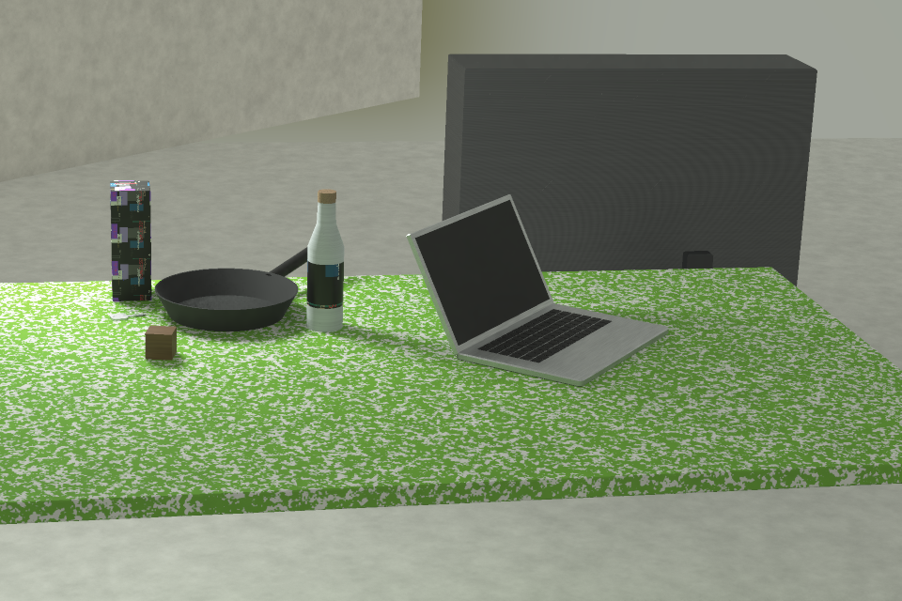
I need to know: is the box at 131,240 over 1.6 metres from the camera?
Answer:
yes
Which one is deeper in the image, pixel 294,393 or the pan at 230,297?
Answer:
pan at 230,297
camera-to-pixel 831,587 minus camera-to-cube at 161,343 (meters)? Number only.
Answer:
1.01
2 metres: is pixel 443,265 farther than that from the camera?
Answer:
yes
